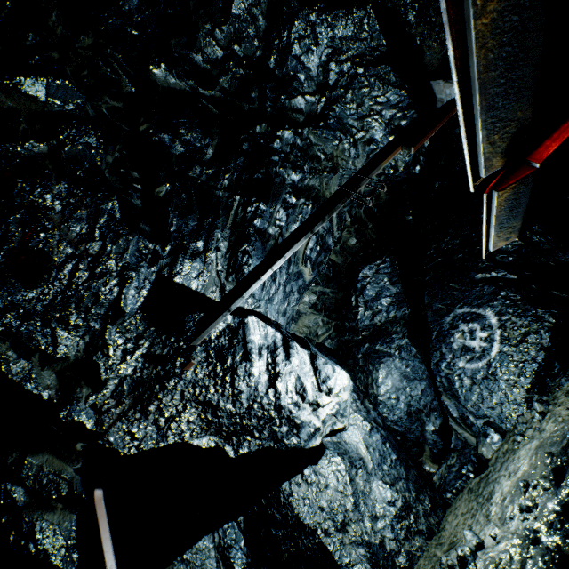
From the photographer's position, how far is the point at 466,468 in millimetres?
7289

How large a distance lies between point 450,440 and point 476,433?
35.3 inches

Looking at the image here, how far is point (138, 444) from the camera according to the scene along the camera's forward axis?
2859 mm

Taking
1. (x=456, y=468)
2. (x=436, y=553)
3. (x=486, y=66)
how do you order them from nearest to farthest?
(x=486, y=66) → (x=436, y=553) → (x=456, y=468)

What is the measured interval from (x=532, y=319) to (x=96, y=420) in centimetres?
925

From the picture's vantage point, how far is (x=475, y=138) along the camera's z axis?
6.27ft

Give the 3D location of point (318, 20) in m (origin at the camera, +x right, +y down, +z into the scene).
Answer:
(0.52, -4.03, 4.35)

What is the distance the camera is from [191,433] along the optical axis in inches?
136

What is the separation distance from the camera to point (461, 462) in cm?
770

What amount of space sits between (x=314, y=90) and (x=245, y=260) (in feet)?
11.1

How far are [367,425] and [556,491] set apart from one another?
440 centimetres

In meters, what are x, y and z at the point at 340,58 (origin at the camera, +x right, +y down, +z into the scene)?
(0.94, -3.82, 4.80)

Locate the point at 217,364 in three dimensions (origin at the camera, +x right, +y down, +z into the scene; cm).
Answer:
(-90, 107, 382)

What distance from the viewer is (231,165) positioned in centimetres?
495

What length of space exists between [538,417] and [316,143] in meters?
7.08

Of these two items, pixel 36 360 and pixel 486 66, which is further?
pixel 36 360

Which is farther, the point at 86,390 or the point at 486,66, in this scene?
the point at 86,390

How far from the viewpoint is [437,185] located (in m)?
10.0

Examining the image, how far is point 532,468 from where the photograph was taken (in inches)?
190

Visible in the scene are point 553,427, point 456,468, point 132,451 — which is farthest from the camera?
point 456,468

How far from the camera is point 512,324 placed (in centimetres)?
756

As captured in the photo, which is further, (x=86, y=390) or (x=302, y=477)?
(x=302, y=477)

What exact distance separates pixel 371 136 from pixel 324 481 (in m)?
7.83
